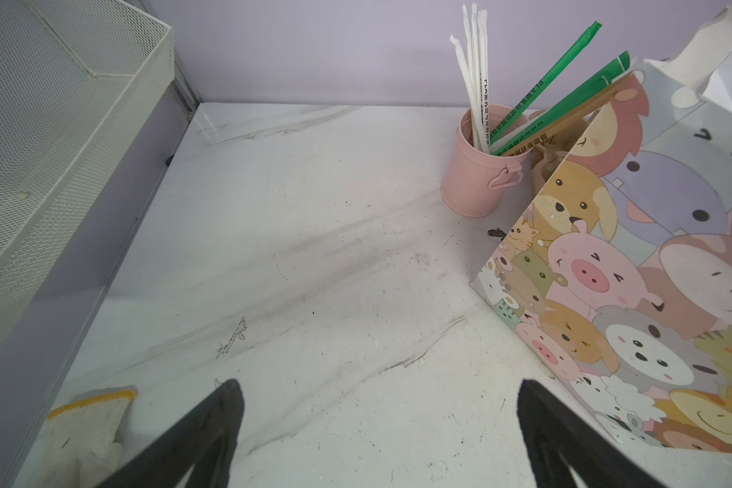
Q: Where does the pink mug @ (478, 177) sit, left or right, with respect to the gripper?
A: right
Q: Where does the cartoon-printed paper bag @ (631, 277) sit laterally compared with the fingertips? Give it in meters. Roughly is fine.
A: right by 0.16
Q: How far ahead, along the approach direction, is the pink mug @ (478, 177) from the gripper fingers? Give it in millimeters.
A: 284
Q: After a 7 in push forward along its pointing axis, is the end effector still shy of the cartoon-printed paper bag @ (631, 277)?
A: No
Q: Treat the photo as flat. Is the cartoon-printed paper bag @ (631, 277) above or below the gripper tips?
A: Above
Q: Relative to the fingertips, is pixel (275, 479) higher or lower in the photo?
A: Lower
